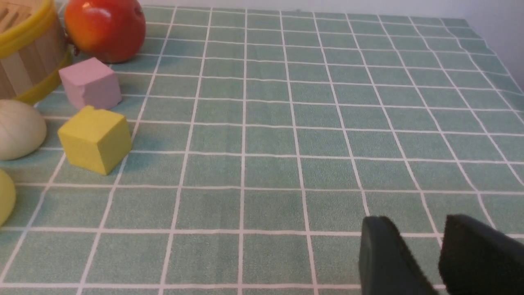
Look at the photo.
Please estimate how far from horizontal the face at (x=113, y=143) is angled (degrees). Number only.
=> 90
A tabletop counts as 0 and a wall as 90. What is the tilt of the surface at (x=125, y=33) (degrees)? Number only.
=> 89
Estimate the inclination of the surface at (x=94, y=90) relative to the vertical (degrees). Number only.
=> 1
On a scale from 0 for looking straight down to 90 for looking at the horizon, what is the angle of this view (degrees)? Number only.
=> 47
